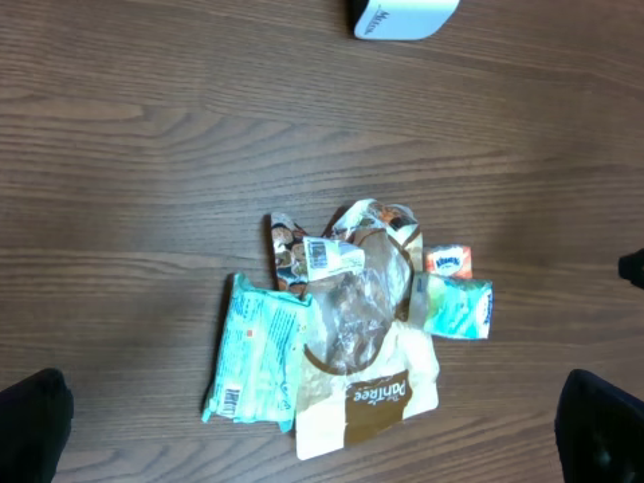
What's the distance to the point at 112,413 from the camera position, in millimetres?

It's 342 millimetres away.

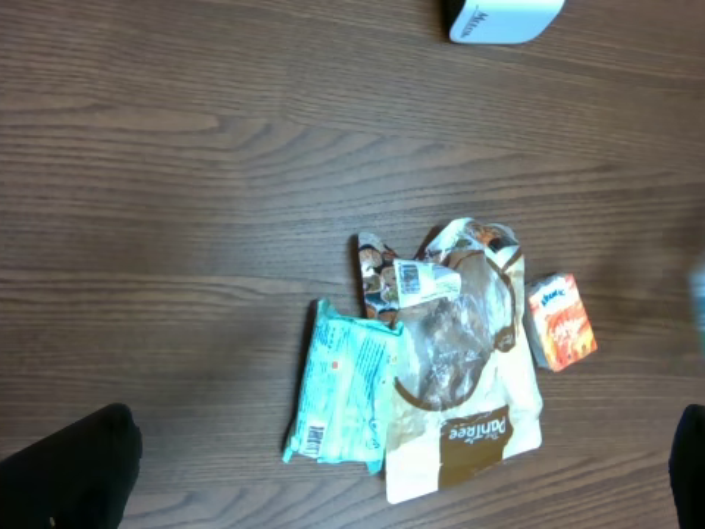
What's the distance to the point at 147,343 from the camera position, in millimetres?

It's 357 millimetres away.

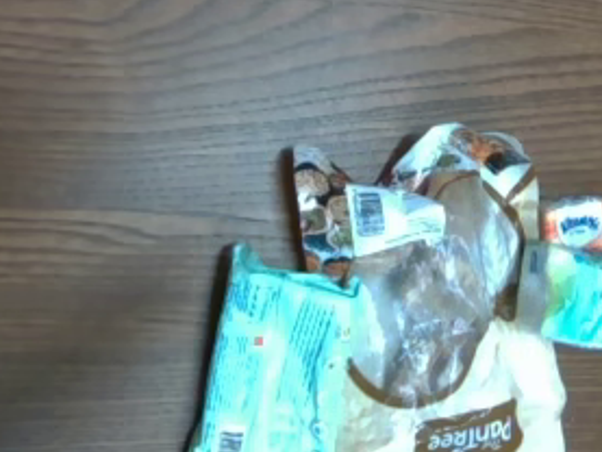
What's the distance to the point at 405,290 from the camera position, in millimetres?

It's 383 millimetres away.

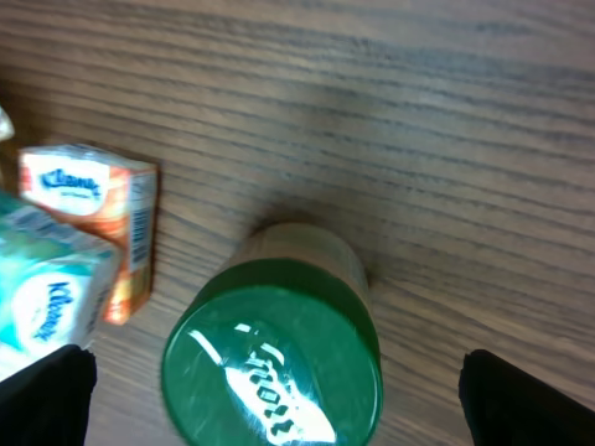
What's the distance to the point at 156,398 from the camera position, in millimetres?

It's 218 millimetres away.

